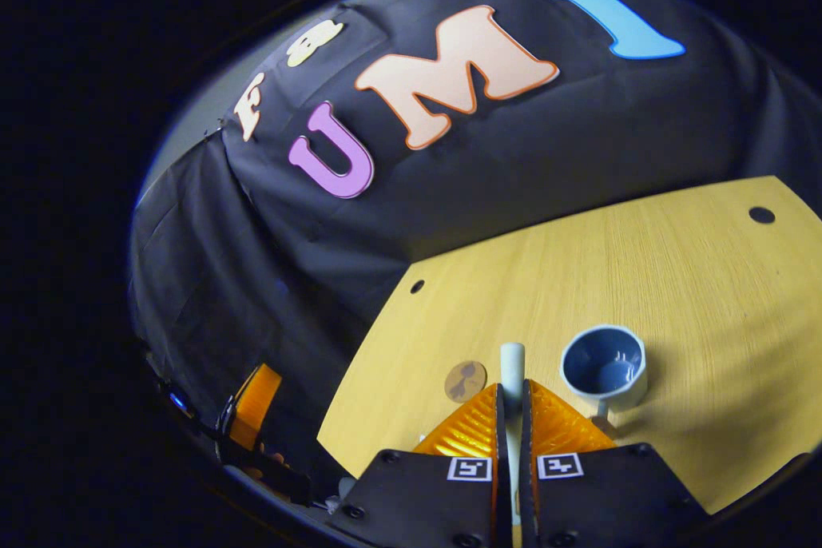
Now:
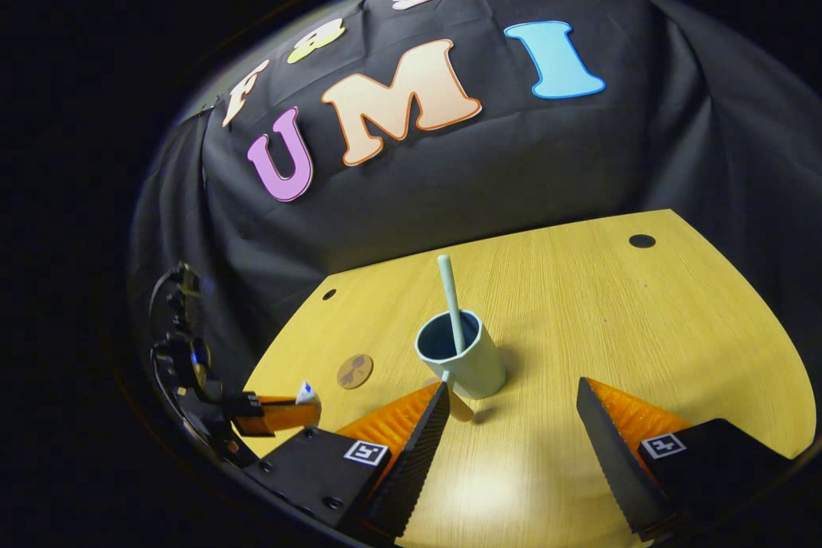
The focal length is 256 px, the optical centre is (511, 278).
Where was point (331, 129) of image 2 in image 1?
[381, 114]
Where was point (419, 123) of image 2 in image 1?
[489, 92]
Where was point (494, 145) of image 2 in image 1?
[584, 109]
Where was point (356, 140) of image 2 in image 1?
[416, 122]
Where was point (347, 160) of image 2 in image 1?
[412, 143]
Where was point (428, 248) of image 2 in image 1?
[523, 226]
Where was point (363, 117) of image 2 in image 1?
[417, 95]
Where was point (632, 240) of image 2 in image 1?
[751, 213]
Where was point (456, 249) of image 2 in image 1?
[556, 225]
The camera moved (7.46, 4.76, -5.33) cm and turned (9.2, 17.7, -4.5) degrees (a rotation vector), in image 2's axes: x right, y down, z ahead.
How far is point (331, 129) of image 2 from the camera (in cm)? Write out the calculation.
In image 1: (381, 114)
Lens distortion: too large to triangulate
Depth by eye ≈ 42.8 cm
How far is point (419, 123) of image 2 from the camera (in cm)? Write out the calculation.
In image 1: (489, 92)
Lens distortion: too large to triangulate
Depth by eye ≈ 45.5 cm
